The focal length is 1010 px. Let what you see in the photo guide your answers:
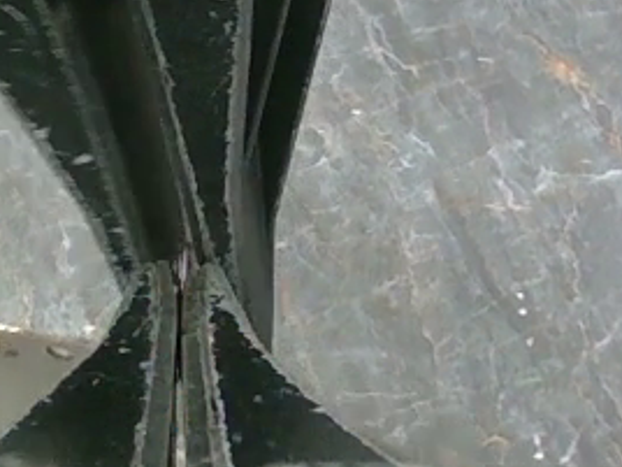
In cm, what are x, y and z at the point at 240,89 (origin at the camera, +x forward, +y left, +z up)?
(15.1, 1.1, 2.2)

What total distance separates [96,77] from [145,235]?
0.029m

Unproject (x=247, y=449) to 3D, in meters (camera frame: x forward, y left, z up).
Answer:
(0.083, 0.005, -0.017)

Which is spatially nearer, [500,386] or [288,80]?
[288,80]

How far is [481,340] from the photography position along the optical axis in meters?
0.425

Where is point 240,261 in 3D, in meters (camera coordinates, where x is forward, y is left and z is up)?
(0.167, 0.012, -0.004)

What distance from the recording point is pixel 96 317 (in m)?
0.420

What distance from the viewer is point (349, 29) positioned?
50.8 centimetres

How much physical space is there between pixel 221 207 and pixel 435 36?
0.369m

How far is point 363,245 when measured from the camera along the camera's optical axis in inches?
17.54

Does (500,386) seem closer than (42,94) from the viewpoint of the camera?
No

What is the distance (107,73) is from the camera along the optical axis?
0.490ft

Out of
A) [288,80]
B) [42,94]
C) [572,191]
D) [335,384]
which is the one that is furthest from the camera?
[572,191]

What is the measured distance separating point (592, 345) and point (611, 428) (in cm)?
3.5

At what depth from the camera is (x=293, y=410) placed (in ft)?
0.304

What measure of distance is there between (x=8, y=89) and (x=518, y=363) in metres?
0.311

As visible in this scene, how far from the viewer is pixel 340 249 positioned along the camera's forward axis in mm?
443

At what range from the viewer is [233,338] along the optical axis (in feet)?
0.371

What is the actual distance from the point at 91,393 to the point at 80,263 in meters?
0.347

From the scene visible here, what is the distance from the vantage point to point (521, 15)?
51.8 centimetres

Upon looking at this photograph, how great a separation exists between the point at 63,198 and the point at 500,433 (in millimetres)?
211

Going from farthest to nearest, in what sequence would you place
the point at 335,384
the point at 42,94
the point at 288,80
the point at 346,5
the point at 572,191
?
the point at 346,5, the point at 572,191, the point at 335,384, the point at 288,80, the point at 42,94
